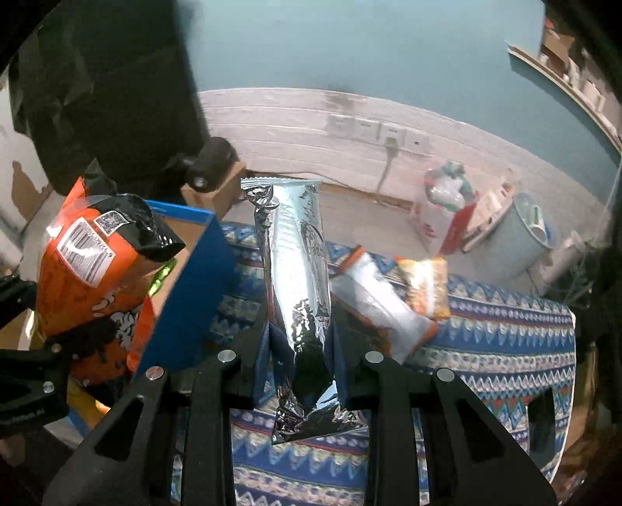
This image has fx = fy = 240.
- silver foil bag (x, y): (295, 288)
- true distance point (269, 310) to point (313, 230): 4.3 cm
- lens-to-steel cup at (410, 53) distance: not in view
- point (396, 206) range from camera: 88.1 cm
